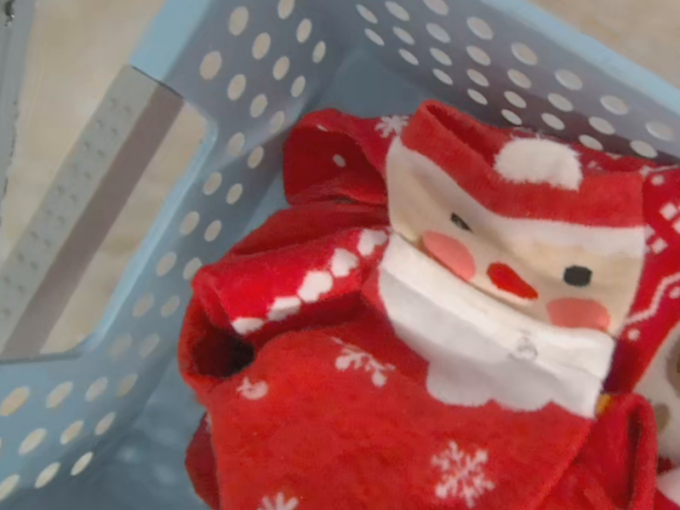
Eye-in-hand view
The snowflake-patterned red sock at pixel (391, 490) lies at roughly 14.0 centimeters from the camera.
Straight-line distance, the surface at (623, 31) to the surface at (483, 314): 13.7 centimeters.
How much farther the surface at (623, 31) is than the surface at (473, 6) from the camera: 5.9 centimeters.
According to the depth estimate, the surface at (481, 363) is 14.8 centimeters from the camera.
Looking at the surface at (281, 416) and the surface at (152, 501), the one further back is the surface at (152, 501).
